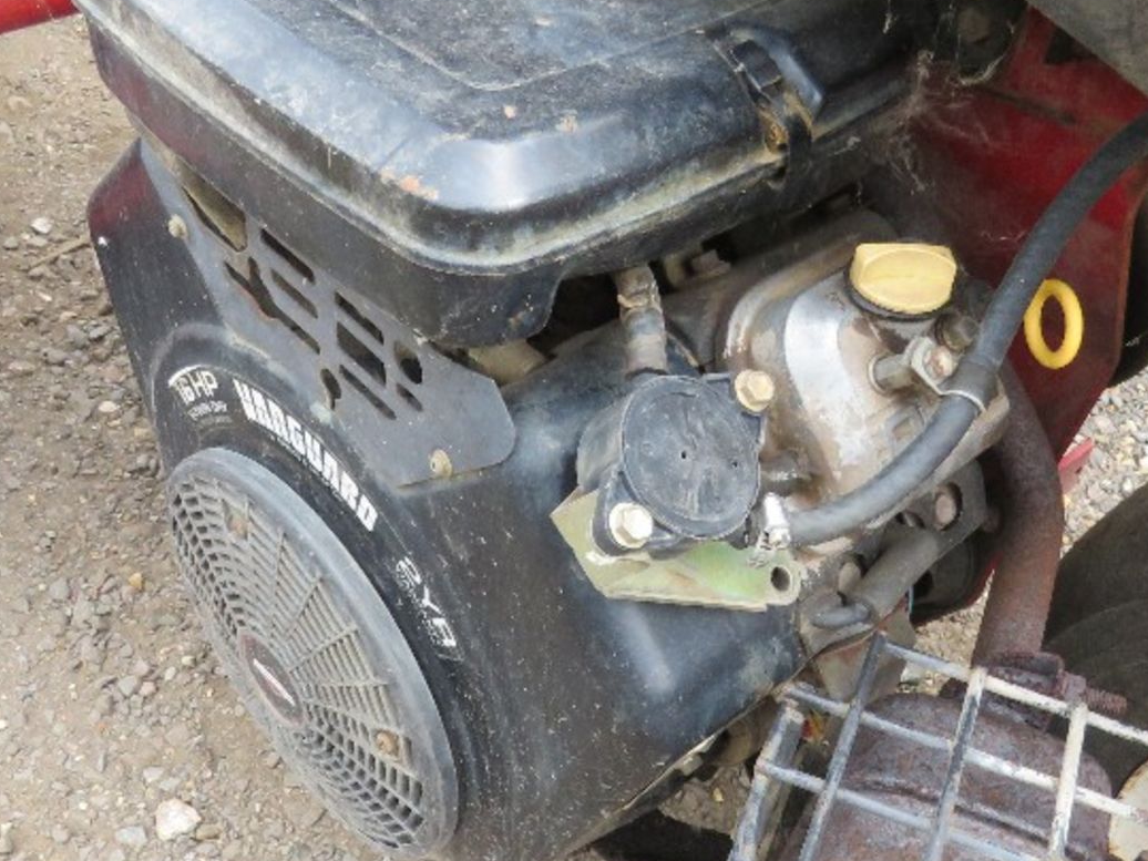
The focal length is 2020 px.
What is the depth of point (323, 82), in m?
0.740
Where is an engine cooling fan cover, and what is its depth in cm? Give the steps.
Location: (311, 648)
Endpoints: (197, 453), (436, 849)
Apparent size = √((436 − 197)² + (849 − 453)²) = 463 px
True size ≈ 21.1 cm
Distance from the camera = focal length × true size / apparent size = 2020 × 21.1 / 463 = 92.1 cm
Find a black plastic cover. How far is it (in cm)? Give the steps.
Location: (493, 59)
Endpoints: (98, 40), (908, 84)
Apparent size = √((908 − 98)² + (84 − 40)²) = 811 px
True size ≈ 31.1 cm
Distance from the camera = focal length × true size / apparent size = 2020 × 31.1 / 811 = 77.5 cm
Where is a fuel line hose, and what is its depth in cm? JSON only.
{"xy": [988, 342], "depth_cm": 78.2}
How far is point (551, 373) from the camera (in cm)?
83.2
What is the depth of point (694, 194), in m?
0.766
